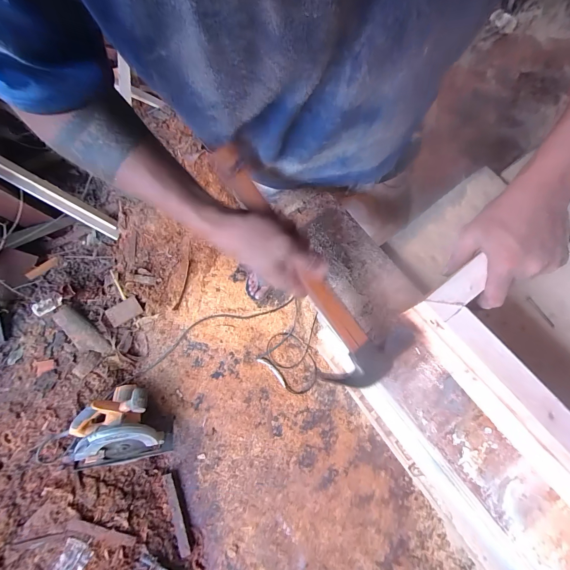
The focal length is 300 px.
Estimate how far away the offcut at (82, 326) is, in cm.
116.7
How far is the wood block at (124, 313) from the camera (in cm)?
124.5
